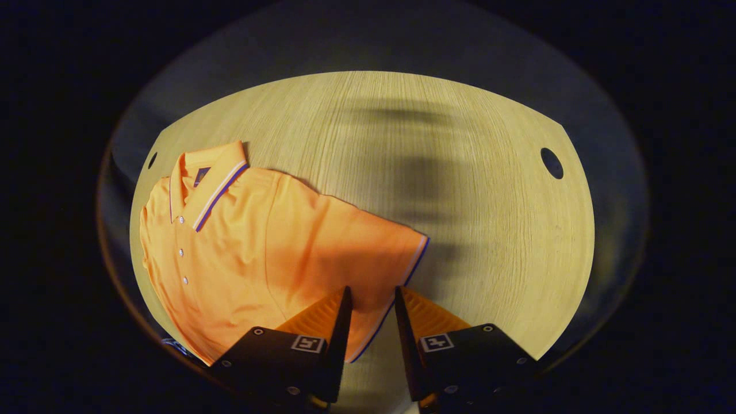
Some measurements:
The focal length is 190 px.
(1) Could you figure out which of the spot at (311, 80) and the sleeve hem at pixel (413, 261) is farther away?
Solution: the spot at (311, 80)
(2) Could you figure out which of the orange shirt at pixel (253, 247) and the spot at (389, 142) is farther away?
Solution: the spot at (389, 142)
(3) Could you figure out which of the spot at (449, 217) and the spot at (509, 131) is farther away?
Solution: the spot at (509, 131)
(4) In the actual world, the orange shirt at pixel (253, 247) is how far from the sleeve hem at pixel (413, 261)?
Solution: 14.0 centimeters
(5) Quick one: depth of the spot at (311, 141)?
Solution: 17.2 centimeters
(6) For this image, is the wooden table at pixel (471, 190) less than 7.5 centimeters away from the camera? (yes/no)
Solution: no
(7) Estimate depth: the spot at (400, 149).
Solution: 16.7 centimeters
